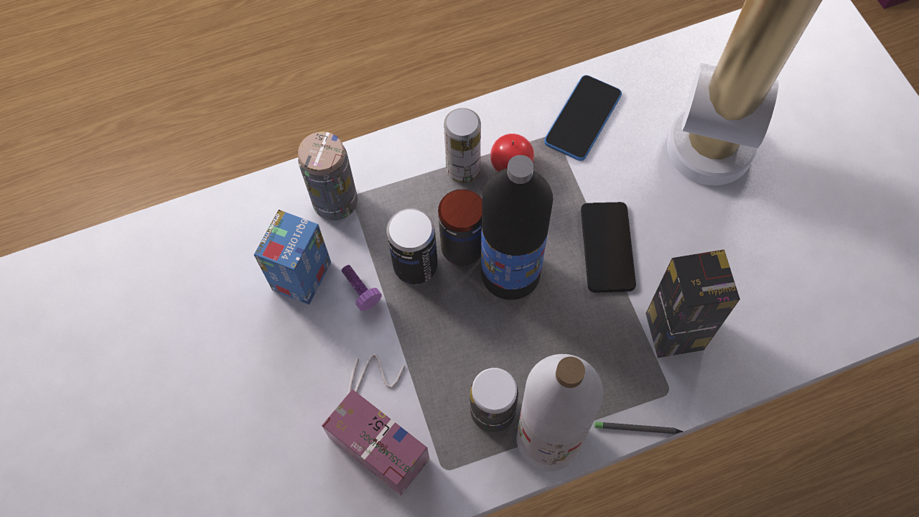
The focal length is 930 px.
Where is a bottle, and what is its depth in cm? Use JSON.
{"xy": [515, 229], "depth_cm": 113.2}
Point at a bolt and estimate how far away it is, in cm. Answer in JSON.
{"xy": [362, 290], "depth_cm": 132.5}
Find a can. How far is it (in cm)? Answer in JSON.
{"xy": [461, 226], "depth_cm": 125.8}
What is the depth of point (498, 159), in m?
1.385
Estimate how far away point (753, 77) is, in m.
1.172
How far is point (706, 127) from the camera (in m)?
1.311
